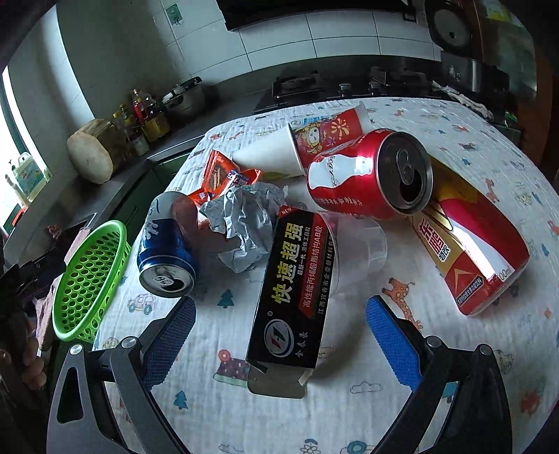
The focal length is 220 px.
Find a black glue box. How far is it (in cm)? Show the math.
Position in the image: (297, 279)
Edge pixels: (262, 286), (328, 300)
Span in the image = sqrt((328 - 262)^2 + (300 - 286)^2) = 67 px
Physical span ≈ 4.3 cm
Depth = focal length * physical span / span in the image = 220 * 4.3 / 67 = 14.1 cm
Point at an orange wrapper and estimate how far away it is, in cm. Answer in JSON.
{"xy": [220, 175], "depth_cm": 24.5}
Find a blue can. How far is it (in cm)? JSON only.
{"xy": [164, 244], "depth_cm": 17.1}
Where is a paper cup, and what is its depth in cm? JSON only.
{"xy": [314, 140], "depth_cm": 22.1}
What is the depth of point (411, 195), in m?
0.118
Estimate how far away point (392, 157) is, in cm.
10.8
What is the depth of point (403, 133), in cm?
10.7
